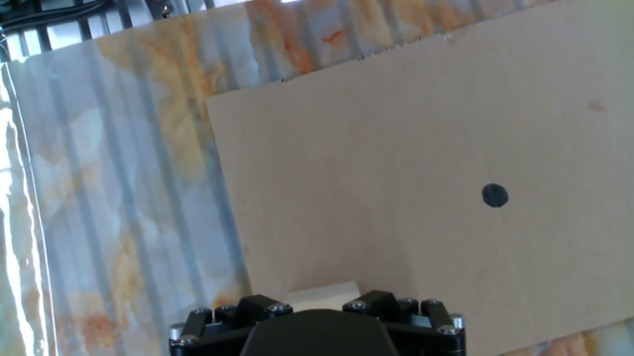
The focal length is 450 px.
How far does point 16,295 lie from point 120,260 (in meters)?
0.10

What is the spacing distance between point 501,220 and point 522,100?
0.11 metres

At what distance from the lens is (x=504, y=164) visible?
0.40 meters

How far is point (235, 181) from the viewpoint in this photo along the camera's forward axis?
0.40 metres

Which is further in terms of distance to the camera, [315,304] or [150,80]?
[150,80]

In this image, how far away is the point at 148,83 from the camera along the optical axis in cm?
42.0

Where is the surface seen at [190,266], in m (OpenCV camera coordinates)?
(-0.118, 0.074, 0.406)

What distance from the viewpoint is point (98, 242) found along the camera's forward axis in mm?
409

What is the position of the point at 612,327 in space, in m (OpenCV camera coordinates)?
(0.257, 0.127, 0.394)

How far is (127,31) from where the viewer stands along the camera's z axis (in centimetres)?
42.4

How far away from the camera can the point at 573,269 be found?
1.292 ft

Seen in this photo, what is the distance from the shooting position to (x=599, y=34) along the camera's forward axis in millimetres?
411

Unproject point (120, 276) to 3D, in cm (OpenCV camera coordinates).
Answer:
(-18.1, 8.3, 40.7)

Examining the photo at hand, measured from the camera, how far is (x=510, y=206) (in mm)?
399

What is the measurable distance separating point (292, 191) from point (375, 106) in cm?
10.9

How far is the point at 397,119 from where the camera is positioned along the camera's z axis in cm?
40.7

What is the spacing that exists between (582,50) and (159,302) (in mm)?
447

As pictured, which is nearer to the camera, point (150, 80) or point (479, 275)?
point (479, 275)

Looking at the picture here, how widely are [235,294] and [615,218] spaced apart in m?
0.34

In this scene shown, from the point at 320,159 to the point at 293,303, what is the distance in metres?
0.13
